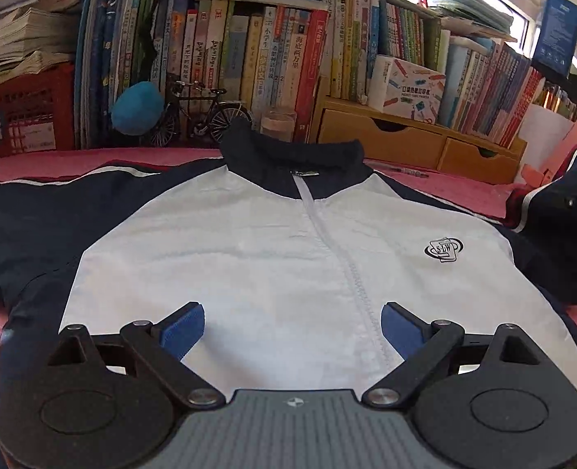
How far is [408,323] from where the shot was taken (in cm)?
10.9

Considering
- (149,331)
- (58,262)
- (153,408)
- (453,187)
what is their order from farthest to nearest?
(453,187), (58,262), (149,331), (153,408)

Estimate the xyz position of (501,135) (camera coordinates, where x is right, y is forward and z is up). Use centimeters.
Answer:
(47.9, 54.0, 22.3)

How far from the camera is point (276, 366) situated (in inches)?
5.77

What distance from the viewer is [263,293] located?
19.1cm

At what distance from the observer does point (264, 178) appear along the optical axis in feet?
1.089

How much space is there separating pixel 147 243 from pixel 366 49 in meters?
0.463

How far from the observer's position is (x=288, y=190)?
335 millimetres

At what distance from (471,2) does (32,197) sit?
0.789 metres

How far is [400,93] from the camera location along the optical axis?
0.430m

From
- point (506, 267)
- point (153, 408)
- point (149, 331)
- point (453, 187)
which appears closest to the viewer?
point (153, 408)

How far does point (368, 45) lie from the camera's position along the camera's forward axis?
0.444m

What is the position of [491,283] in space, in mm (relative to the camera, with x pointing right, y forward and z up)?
(185, 232, -45)

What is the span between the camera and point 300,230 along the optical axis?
10.78 inches

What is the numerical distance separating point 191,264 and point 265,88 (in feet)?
1.111

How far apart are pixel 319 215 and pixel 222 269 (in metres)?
0.131

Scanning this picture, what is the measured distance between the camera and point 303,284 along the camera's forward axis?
0.203m

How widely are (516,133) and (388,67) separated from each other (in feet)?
1.276

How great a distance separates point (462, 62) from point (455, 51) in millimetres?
26

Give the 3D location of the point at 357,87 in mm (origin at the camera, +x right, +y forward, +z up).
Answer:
(120, 484, 257)

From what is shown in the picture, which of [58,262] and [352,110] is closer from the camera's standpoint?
[58,262]

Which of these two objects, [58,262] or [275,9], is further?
[275,9]

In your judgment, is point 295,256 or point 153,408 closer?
point 153,408
